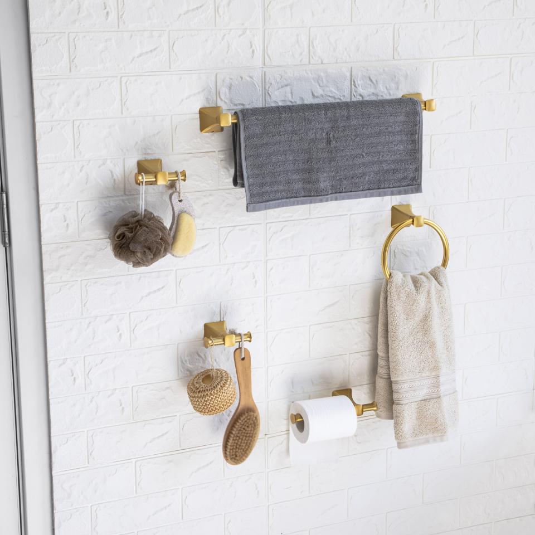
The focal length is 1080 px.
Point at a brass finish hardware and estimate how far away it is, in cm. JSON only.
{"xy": [225, 120], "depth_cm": 239.9}
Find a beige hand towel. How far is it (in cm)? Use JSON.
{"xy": [417, 359], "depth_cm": 269.2}
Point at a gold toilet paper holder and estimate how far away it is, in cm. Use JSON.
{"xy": [346, 394], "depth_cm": 275.5}
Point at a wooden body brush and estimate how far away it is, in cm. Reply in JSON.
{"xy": [242, 416], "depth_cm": 263.3}
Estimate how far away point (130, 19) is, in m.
2.414
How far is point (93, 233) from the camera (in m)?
2.488
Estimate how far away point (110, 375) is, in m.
2.570
